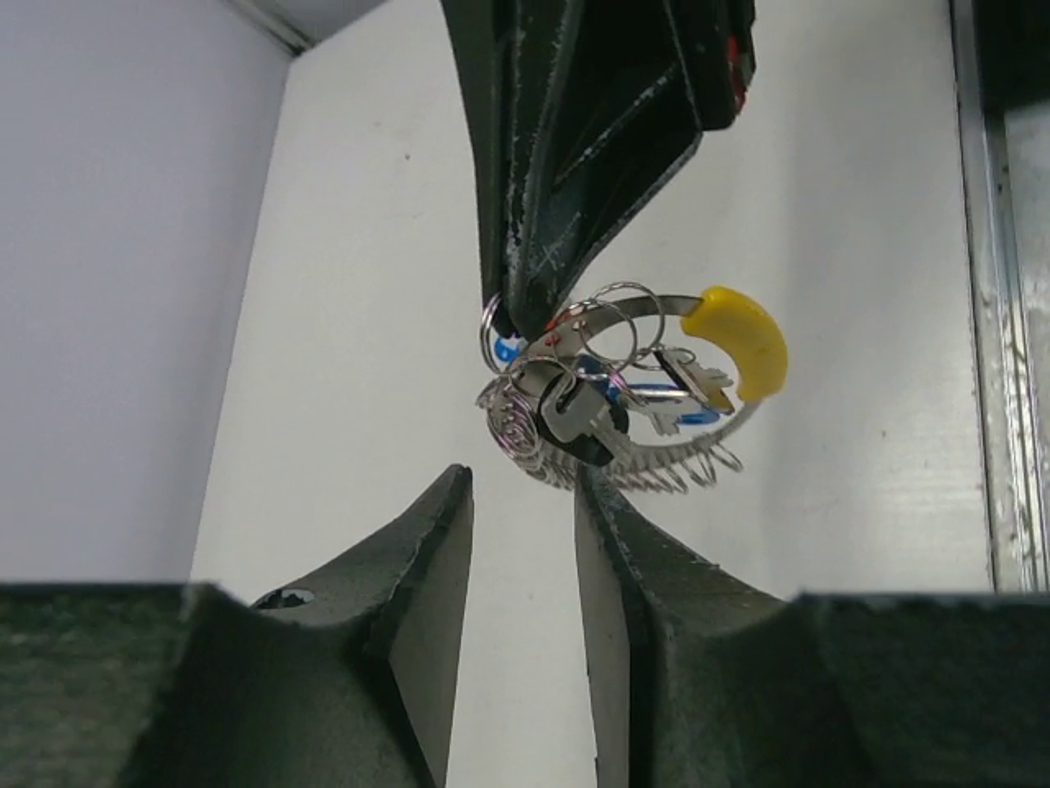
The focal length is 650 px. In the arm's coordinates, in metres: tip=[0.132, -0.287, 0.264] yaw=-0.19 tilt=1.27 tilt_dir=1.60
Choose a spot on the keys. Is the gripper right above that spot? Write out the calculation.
Keys: pixel (578, 412)
Where the gripper would land: (795, 556)
Gap right in the image ~ -0.003 m
Gap up in the image ~ 0.024 m
Image right, in the arm's axes = (cos(yaw), sin(yaw)) = (cos(-0.19), sin(-0.19)) = (0.982, -0.189)
Image up, in the arm's axes = (-sin(yaw), cos(yaw)) = (0.189, 0.982)
Move = gap right * image right + gap up * image up = -0.003 * (0.982, -0.189) + 0.024 * (0.189, 0.982) = (0.002, 0.024) m
New position = tip + move = (0.132, -0.287) + (0.002, 0.024) = (0.134, -0.263) m
Length of the move = sqrt(0.002**2 + 0.024**2) = 0.024 m
Lined up (within 0.02 m)? 0.024 >= 0.02, so no
